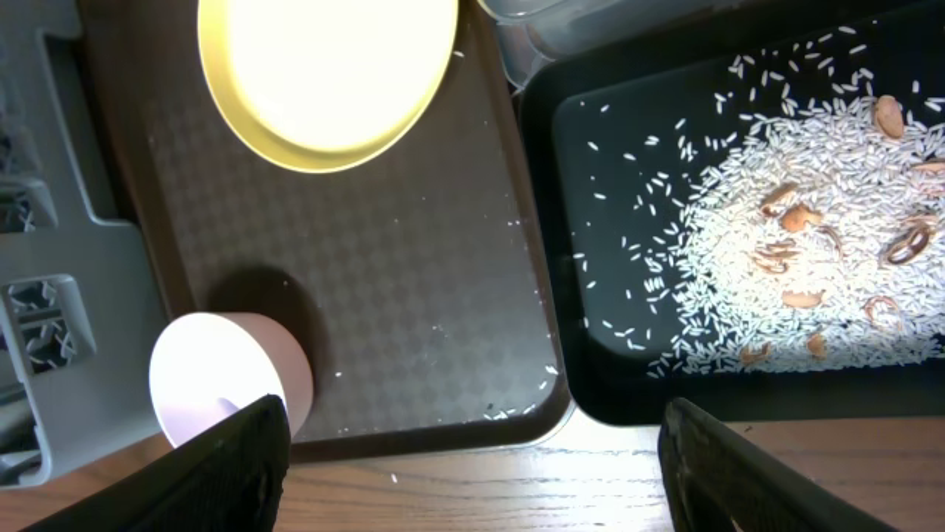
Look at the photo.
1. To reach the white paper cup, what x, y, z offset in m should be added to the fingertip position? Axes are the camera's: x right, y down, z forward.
(-0.180, 0.035, 0.264)
